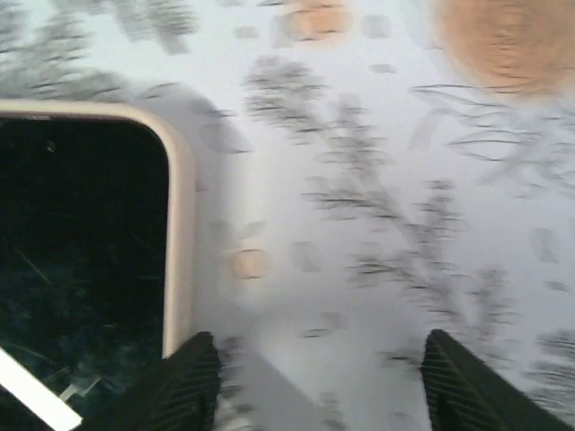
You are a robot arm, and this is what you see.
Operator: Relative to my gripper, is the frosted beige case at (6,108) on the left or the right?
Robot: Pretty sure it's left.
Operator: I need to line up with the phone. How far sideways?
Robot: That's 6.3 centimeters to the left.
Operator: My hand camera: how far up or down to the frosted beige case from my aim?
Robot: Move 5.7 centimeters up.
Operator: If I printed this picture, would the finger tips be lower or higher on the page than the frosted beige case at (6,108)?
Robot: In the picture, the finger tips appear lower than the frosted beige case at (6,108).
